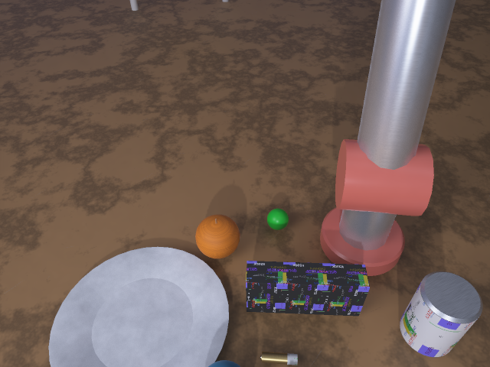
(1) What depth would a depth sensor at the camera report for the battery at (x=279, y=358)? Give it in cm.
Solution: 52.1cm
(2) Please report the distance between the lens and the box at (x=305, y=287). Give it in cm.
Solution: 52.9cm
(3) is pixel (x=12, y=237) behind the can at (x=440, y=313) depth-wise
Solution: yep
(4) What's the distance from my viewpoint to the ball at (x=277, y=219)? Give it in cm.
Solution: 67.6cm
(5) How far does the camera sit from pixel (x=258, y=61)? Give it in cm.
Solution: 120.0cm
(6) How far do you reckon pixel (x=485, y=91) is from pixel (x=258, y=61)? Give it in cm.
Solution: 65.6cm
(7) How far off is the battery at (x=279, y=358) from pixel (x=12, y=237)? Give it in cm.
Solution: 53.3cm
(8) Say the depth of pixel (x=485, y=91). Give it in cm.
Solution: 104.2cm
